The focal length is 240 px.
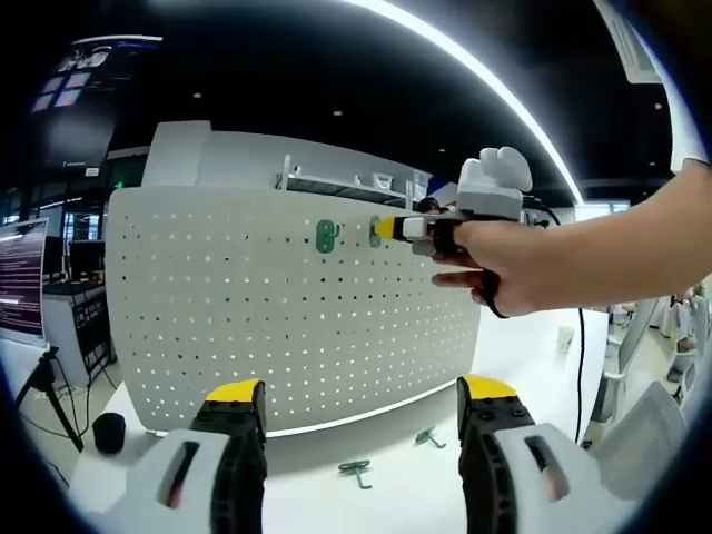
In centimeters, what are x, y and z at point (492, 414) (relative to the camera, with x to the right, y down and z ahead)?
(5.4, 5.8, 7.1)

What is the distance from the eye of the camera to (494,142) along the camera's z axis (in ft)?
8.440

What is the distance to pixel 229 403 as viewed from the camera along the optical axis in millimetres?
73

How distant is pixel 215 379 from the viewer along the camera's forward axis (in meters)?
0.253

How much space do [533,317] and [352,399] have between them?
4.091 ft

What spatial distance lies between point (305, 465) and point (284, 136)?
321.1cm

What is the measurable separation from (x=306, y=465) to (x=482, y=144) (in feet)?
12.092

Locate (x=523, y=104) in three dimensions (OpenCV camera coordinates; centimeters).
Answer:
(162.0, -164.8, 143.3)

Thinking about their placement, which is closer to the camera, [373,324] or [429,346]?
[373,324]

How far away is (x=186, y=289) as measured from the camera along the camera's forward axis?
233 millimetres

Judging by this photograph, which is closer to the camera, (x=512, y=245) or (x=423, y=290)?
(x=512, y=245)

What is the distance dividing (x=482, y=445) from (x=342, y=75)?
2.541m

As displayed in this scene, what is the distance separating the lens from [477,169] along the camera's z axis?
18.9 cm

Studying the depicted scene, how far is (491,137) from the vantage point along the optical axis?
246.7cm

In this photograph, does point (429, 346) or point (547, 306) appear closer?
point (547, 306)

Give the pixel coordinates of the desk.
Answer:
[401, 490]

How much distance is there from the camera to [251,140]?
2.372 meters

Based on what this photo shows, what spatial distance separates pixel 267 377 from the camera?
289 millimetres
